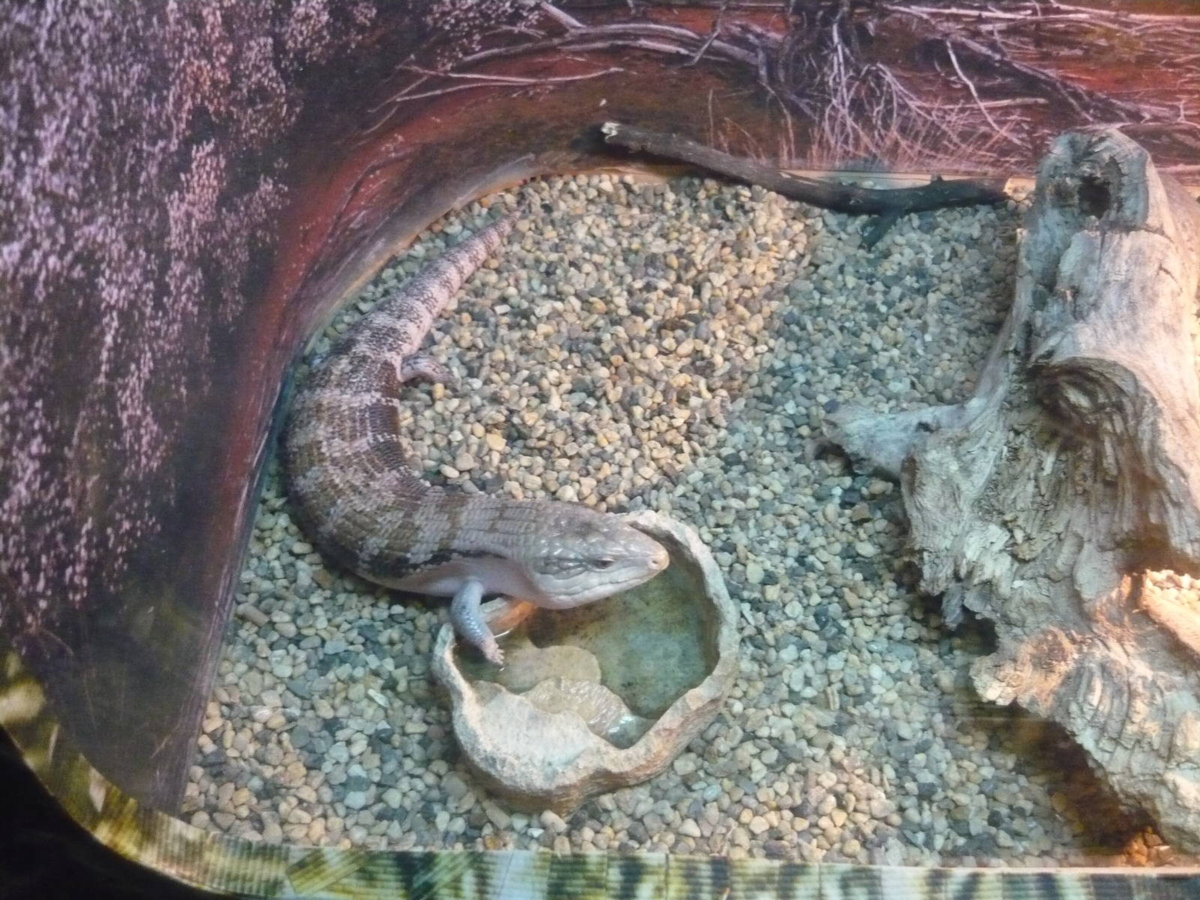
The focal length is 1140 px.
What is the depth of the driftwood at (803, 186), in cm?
89.6
